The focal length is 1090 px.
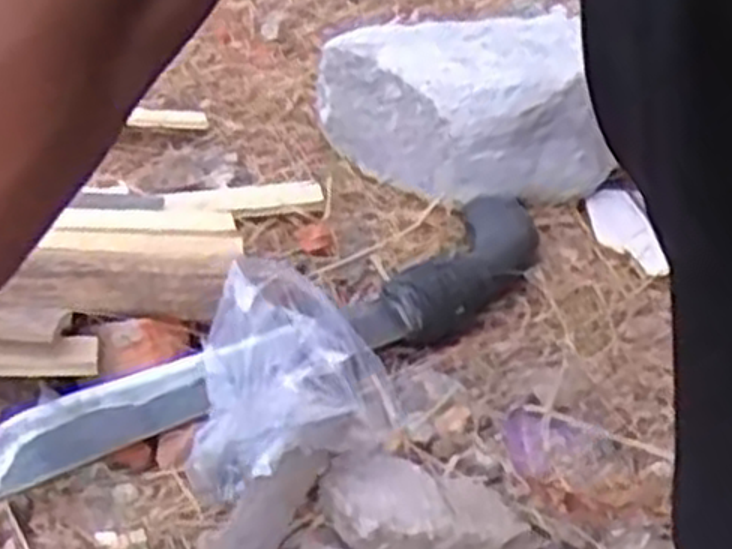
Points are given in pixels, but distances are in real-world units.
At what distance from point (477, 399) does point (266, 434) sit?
150 mm

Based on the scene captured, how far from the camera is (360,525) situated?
1.761 feet

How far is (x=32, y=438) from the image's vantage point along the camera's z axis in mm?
549

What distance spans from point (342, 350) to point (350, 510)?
82 millimetres

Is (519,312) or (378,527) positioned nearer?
(378,527)

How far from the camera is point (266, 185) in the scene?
75.4cm

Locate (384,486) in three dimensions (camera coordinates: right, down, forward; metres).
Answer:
(0.009, 0.108, 0.555)

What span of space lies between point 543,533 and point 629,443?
0.104 m

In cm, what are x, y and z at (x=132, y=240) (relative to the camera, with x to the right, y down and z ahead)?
(-13.5, -2.0, 62.4)

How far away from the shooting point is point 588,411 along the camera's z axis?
0.654m

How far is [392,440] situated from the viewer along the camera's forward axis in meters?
0.598

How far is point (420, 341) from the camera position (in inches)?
26.07

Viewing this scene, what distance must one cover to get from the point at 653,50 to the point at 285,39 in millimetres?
800

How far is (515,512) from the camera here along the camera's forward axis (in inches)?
21.98

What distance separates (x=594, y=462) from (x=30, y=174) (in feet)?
1.343

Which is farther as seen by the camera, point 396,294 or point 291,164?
point 291,164

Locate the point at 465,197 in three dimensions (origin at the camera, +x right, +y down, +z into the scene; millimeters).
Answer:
(68, -53, 755)

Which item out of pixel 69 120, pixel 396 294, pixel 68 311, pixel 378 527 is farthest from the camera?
pixel 396 294

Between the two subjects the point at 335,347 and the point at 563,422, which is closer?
the point at 335,347

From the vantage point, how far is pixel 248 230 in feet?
2.403

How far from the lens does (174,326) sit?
617 millimetres

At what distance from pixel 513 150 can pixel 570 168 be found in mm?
53

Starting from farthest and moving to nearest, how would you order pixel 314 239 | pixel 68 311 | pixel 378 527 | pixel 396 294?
pixel 314 239 > pixel 396 294 > pixel 68 311 > pixel 378 527
